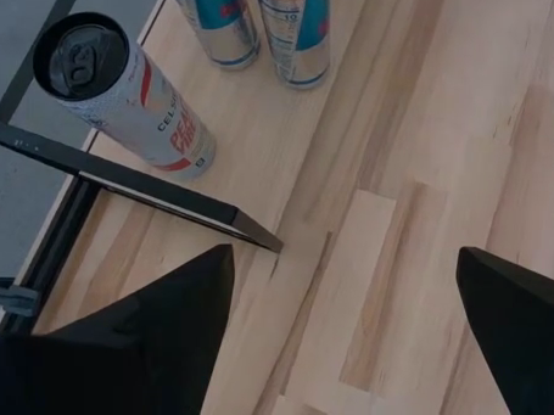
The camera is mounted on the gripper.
* **the white can at column 96, row 72 measured width:** 5.0 centimetres.
* **nearer the camera, the blue-tab can at column 211, row 24 or the white can at column 96, row 72:** The white can.
* **the white can at column 96, row 72 size along longest axis:** 15.1 centimetres.
